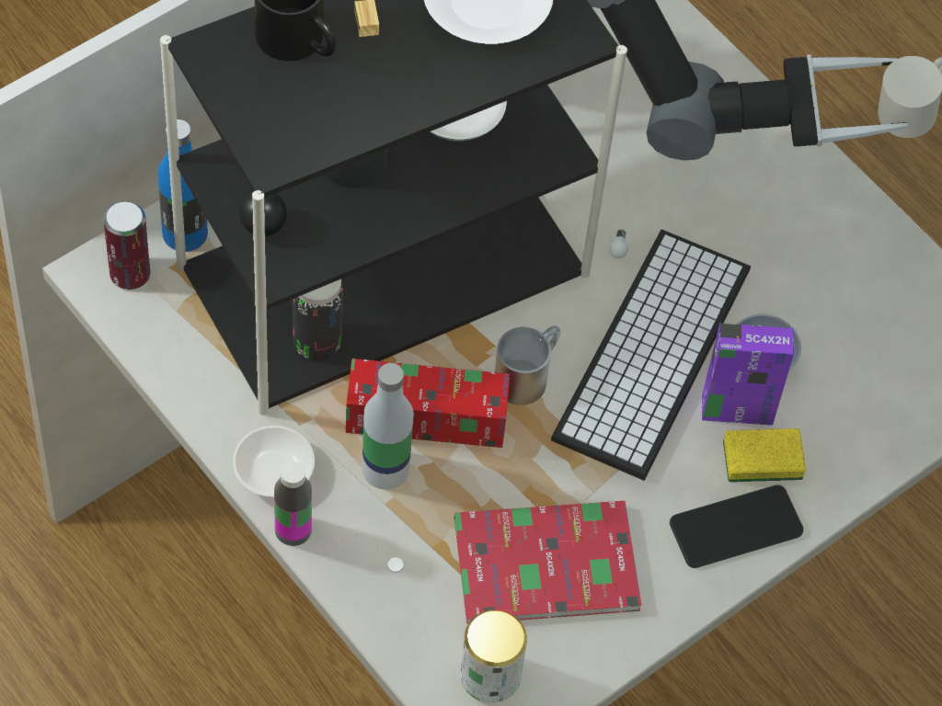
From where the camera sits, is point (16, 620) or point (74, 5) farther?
point (74, 5)

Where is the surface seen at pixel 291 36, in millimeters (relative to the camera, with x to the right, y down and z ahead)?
(-206, -362, 3073)

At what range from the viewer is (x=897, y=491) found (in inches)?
134.42

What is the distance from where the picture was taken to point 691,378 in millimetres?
3462

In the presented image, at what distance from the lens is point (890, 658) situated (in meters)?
4.17

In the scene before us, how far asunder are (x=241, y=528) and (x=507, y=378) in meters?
0.98

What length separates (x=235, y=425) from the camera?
3.41 metres

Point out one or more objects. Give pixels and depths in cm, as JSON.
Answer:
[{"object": "book", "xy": [547, 561], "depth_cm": 331.1}, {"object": "bottle", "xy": [292, 505], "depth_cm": 323.3}]

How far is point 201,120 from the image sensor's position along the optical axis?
3.64m

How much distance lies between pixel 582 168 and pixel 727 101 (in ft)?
0.86

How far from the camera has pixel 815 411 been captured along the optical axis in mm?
3463

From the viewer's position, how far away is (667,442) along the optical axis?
3427 mm

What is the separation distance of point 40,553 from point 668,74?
135.5 centimetres

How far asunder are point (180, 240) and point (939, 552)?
4.786 ft

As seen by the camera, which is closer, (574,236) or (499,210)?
(499,210)

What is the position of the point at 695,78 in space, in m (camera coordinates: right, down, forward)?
(0.291, -0.357, 3.490)

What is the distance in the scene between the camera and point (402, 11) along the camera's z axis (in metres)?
3.16
